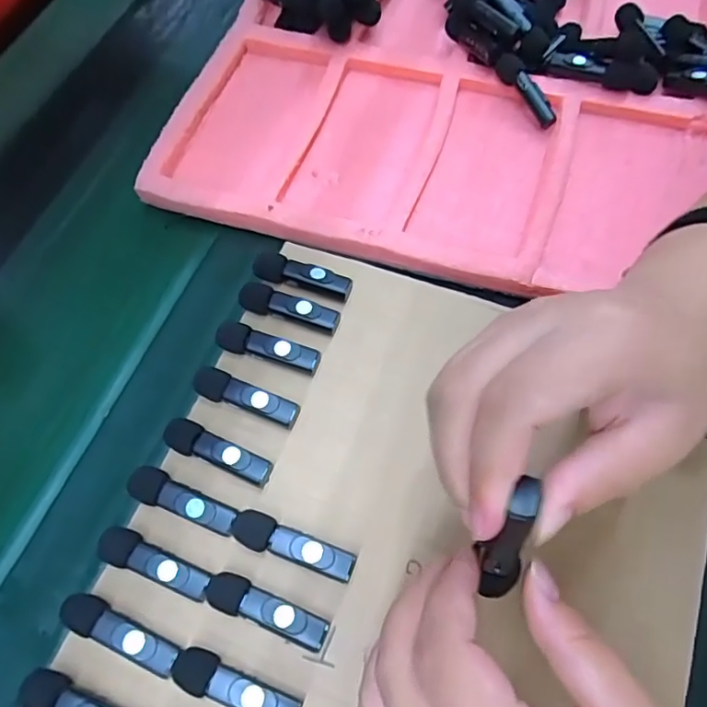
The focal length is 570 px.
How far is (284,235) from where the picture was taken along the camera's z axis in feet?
1.37

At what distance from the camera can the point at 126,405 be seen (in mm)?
387

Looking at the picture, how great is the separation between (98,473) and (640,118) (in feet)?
1.53

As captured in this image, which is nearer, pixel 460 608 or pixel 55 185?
pixel 460 608

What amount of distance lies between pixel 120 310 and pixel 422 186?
254 mm

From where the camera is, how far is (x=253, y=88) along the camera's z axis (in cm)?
49.1

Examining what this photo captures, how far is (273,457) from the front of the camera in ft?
1.10

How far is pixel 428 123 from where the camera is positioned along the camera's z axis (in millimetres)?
453

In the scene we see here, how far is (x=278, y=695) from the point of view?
273mm

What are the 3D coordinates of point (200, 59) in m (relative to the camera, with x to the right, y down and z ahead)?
(-0.170, -0.325, 0.632)

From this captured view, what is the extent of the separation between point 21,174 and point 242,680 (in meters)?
0.61

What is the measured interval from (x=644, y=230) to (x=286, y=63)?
0.33m

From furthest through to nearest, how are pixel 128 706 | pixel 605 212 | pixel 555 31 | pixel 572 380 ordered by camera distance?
pixel 555 31 > pixel 605 212 > pixel 128 706 > pixel 572 380

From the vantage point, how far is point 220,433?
1.128 feet

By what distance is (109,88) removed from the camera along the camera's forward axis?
24.72 inches

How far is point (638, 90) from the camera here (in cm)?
44.1

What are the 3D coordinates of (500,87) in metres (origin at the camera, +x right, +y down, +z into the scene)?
(0.118, -0.213, 0.459)

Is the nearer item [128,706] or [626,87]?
[128,706]

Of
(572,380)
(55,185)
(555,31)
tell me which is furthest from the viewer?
(55,185)

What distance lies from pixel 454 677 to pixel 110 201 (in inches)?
26.88

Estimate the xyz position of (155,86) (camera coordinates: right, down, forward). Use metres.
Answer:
(-0.223, -0.301, 0.643)

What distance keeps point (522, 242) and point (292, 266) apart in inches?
6.25

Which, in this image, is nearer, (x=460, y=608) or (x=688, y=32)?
(x=460, y=608)
